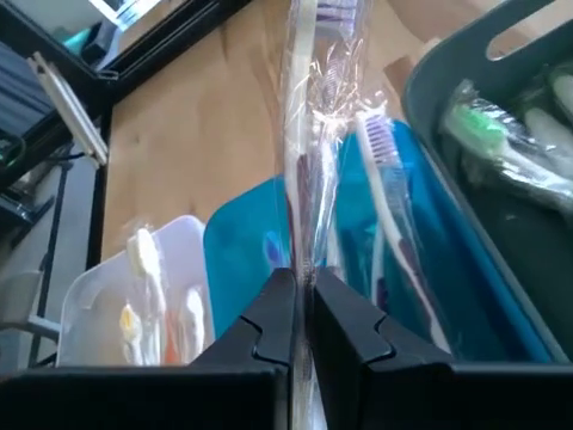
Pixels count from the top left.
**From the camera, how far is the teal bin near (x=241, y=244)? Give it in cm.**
Approximately 23.3 cm

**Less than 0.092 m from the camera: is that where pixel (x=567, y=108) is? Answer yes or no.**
No

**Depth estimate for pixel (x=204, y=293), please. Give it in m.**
Approximately 0.223 m

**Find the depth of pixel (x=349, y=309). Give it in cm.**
Approximately 7.7 cm

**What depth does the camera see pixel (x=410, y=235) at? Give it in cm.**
Approximately 18.2 cm

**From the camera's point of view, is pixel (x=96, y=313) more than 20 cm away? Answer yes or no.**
Yes

